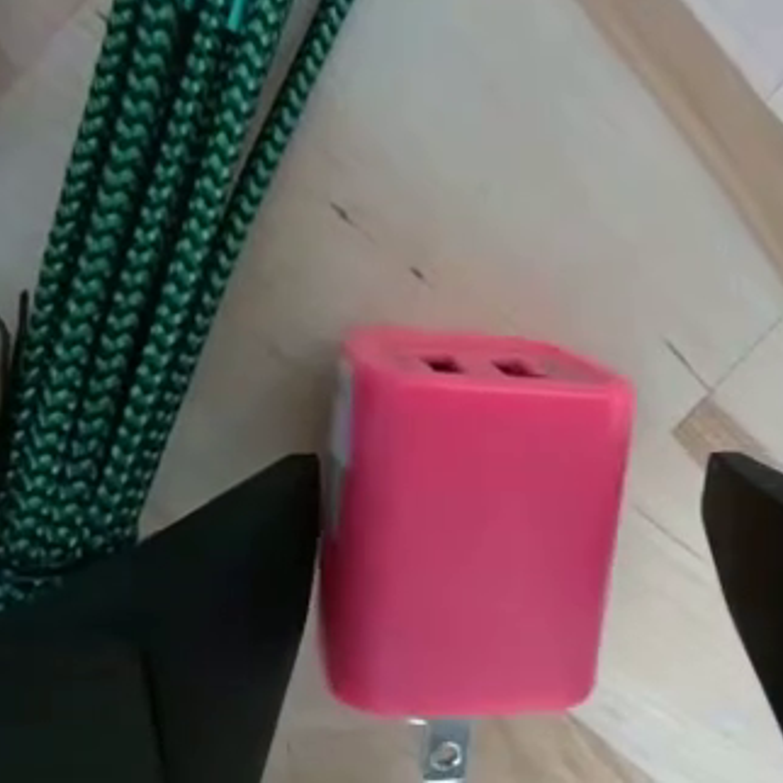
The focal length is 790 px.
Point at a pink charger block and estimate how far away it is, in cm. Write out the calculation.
Position in the image: (482, 419)
Opposite edges: (326, 515), (614, 541)
Apparent size = sqrt((614 - 326)^2 + (541 - 515)^2) = 289 px
Real size ≈ 3.3 cm
Depth = focal length * real size / apparent size = 790 * 3.3 / 289 = 9.0 cm
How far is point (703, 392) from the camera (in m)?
0.121
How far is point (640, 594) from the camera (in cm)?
12.6
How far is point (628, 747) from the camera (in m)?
0.131
